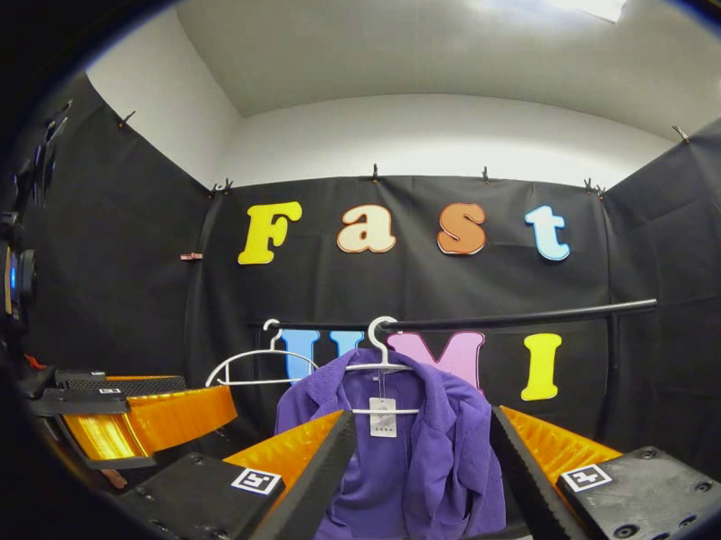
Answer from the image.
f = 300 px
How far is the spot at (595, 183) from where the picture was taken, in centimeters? 109.7cm
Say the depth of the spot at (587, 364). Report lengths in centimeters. 74.3cm
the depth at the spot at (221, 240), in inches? 46.7in
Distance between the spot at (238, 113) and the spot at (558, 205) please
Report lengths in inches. 100.7in
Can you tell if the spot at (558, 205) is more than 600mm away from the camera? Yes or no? Yes
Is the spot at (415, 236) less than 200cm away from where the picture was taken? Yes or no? Yes
